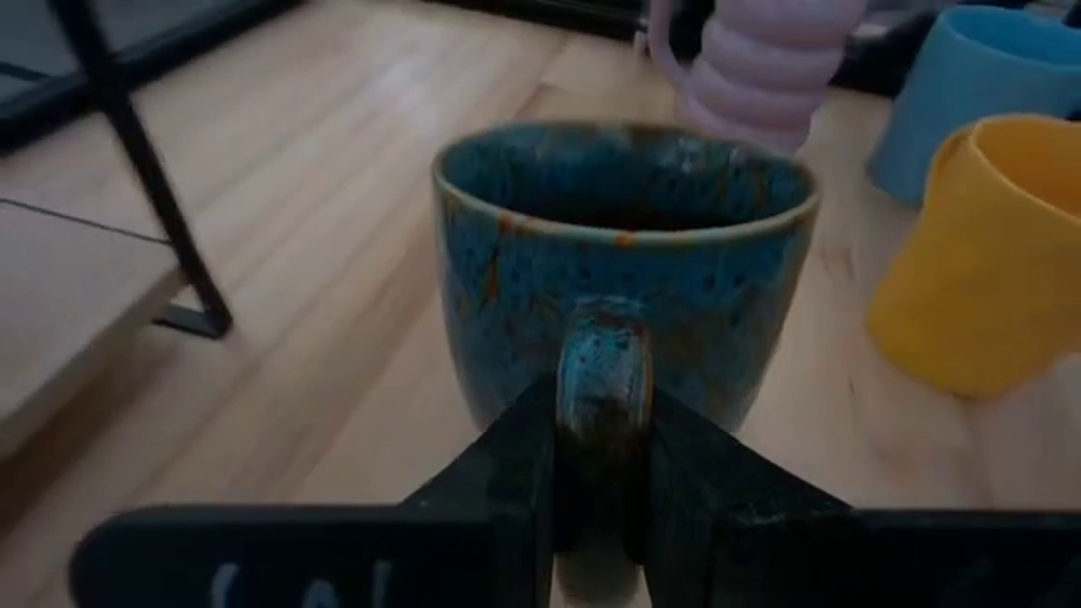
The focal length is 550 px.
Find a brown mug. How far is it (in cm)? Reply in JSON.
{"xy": [624, 272], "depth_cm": 10.7}
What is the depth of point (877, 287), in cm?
28.0
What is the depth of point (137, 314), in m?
0.20
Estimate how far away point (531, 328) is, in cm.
11.7
